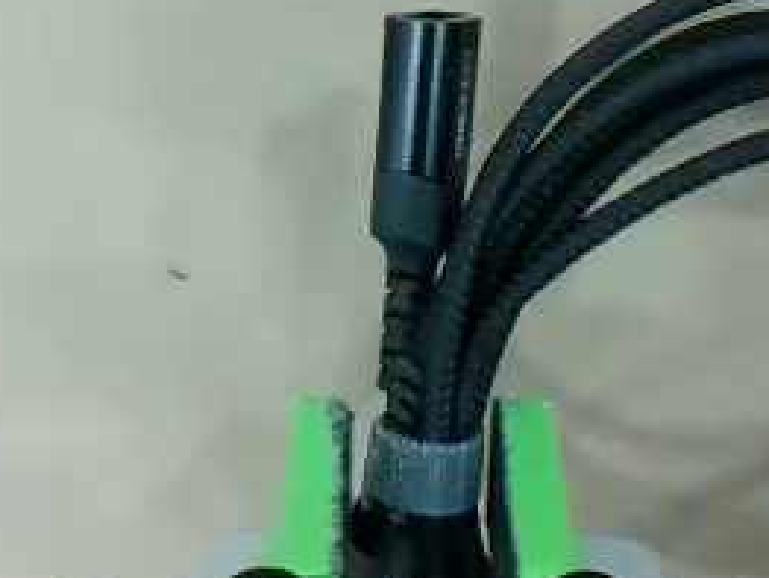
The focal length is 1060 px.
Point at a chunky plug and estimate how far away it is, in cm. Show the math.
Position in the image: (427, 110)
Edges: (414, 280), (433, 14)
Size in the image = √((433 − 414)² + (280 − 14)²) = 267 px
True size ≈ 3.3 cm
Depth = focal length × true size / size in the image = 1060 × 3.3 / 267 = 13.1 cm
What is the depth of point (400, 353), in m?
0.133
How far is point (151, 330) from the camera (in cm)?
18.6
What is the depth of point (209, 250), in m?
0.182
